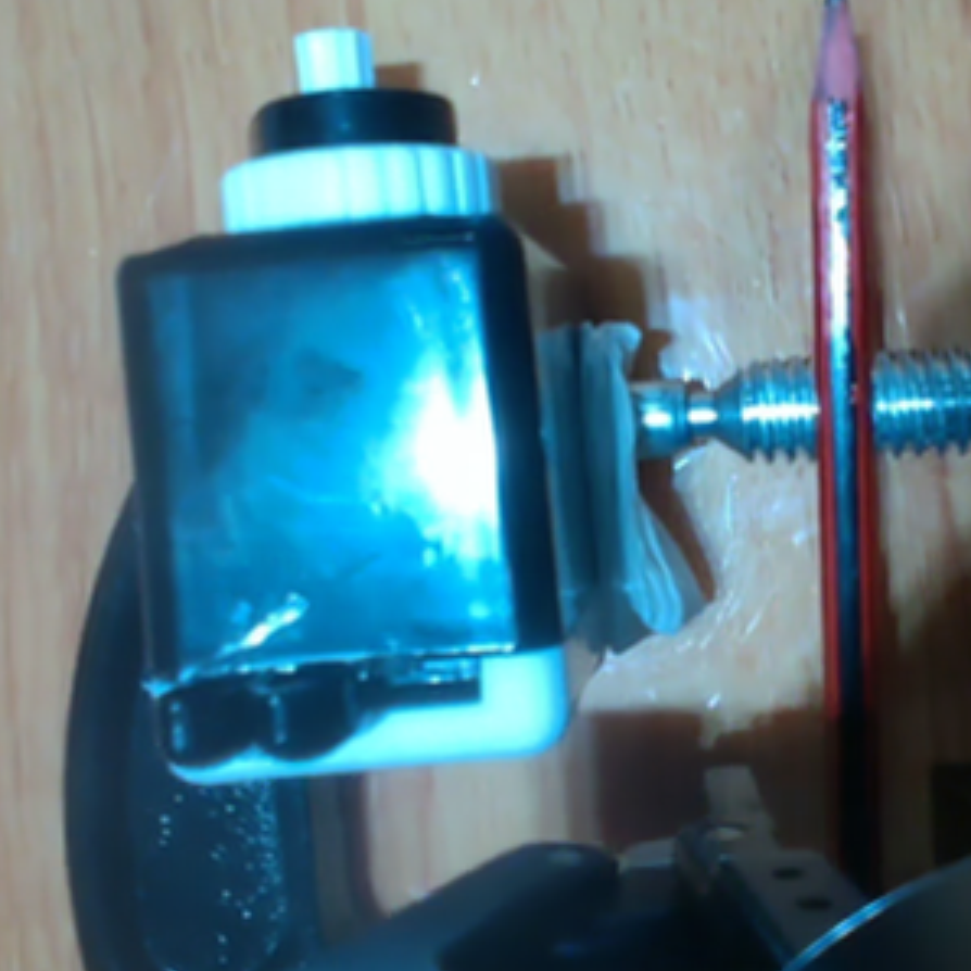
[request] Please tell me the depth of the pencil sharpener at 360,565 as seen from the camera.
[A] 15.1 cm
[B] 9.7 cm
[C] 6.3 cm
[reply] [A] 15.1 cm
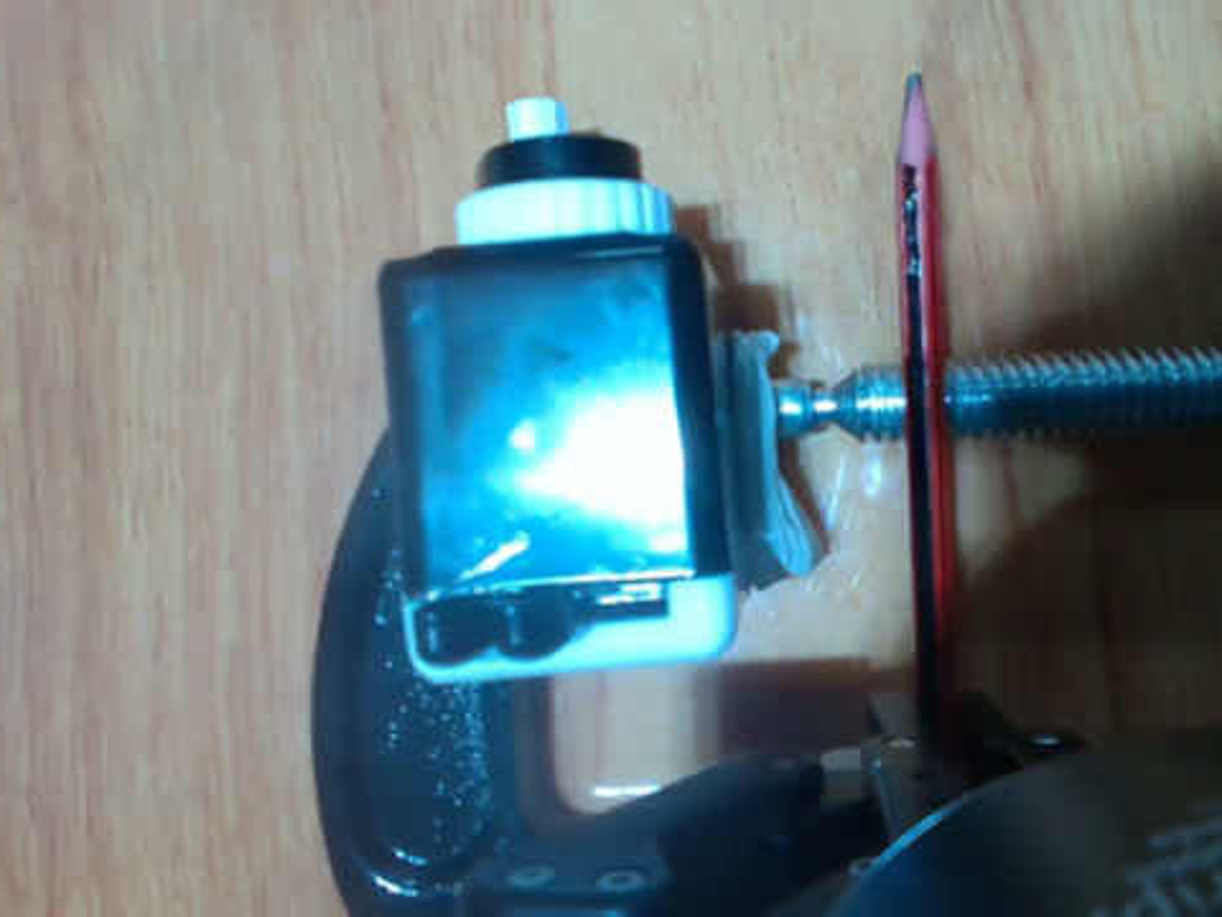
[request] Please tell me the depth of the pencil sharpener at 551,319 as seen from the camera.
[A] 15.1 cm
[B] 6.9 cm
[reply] [A] 15.1 cm
